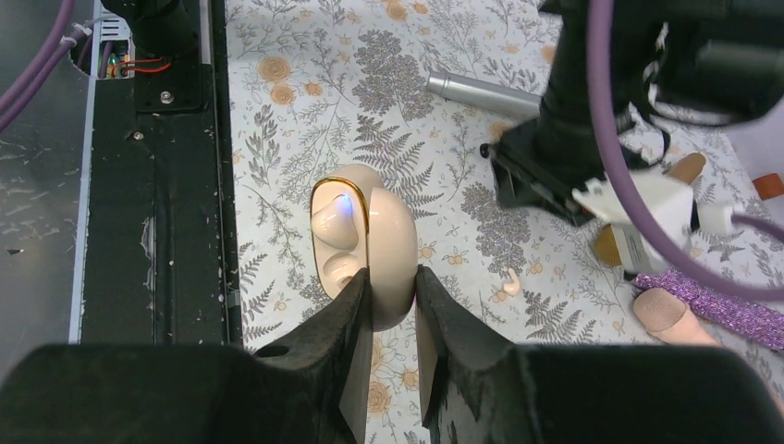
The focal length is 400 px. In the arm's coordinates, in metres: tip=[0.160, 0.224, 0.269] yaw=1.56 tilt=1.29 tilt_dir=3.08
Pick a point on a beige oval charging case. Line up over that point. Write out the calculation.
Beige oval charging case: at (363, 228)
Going straight down, the gripper lands at: (393, 275)
Error right in the picture ≈ -0.013 m
Error up in the picture ≈ 0.011 m
Picture right, in the arm's axes = (cos(yaw), sin(yaw)) = (cos(1.56), sin(1.56)) = (0.011, 1.000)
Picture up, in the arm's axes = (-sin(yaw), cos(yaw)) = (-1.000, 0.011)
Move = error right · picture right + error up · picture up = -0.013 · (0.011, 1.000) + 0.011 · (-1.000, 0.011) = (-0.011, -0.013) m
Target = tip + move = (0.160, 0.224) + (-0.011, -0.013) = (0.149, 0.211) m
Length of the move = √((-0.011)² + (-0.013)²) = 0.017 m
Lined up already (within 0.02 m)? 0.017 < 0.02, so yes
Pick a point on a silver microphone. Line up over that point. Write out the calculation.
Silver microphone: at (505, 101)
Going straight down, the gripper lands at: (393, 275)
Error right in the picture ≈ 0.182 m
Error up in the picture ≈ 0.306 m
Picture right, in the arm's axes = (cos(yaw), sin(yaw)) = (cos(1.56), sin(1.56)) = (0.011, 1.000)
Picture up, in the arm's axes = (-sin(yaw), cos(yaw)) = (-1.000, 0.011)
Move = error right · picture right + error up · picture up = 0.182 · (0.011, 1.000) + 0.306 · (-1.000, 0.011) = (-0.304, 0.185) m
Target = tip + move = (0.160, 0.224) + (-0.304, 0.185) = (-0.144, 0.409) m
Length of the move = √((-0.304)² + 0.185²) = 0.356 m
Lined up already (within 0.02 m)? 0.356 ≥ 0.02, so no
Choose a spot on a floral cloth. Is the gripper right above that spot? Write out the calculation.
Floral cloth: at (333, 59)
Going straight down, the gripper lands at: (393, 275)
Error right in the picture ≈ -0.039 m
Error up in the picture ≈ 0.365 m
Picture right, in the arm's axes = (cos(yaw), sin(yaw)) = (cos(1.56), sin(1.56)) = (0.011, 1.000)
Picture up, in the arm's axes = (-sin(yaw), cos(yaw)) = (-1.000, 0.011)
Move = error right · picture right + error up · picture up = -0.039 · (0.011, 1.000) + 0.365 · (-1.000, 0.011) = (-0.365, -0.035) m
Target = tip + move = (0.160, 0.224) + (-0.365, -0.035) = (-0.205, 0.189) m
Length of the move = √((-0.365)² + (-0.035)²) = 0.367 m
Lined up (within 0.02 m)? 0.367 ≥ 0.02, so no
